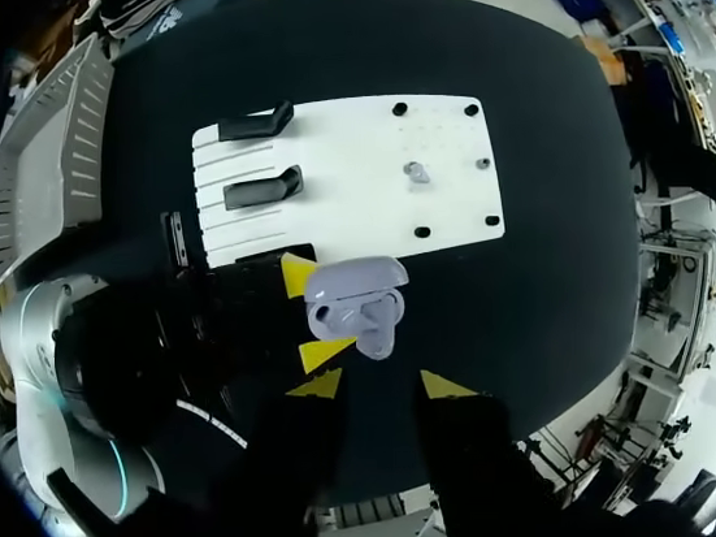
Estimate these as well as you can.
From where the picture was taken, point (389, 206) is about ten inches away.
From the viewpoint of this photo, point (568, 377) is thirteen inches away.
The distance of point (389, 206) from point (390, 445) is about eleven inches.
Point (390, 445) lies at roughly twelve inches from the camera.
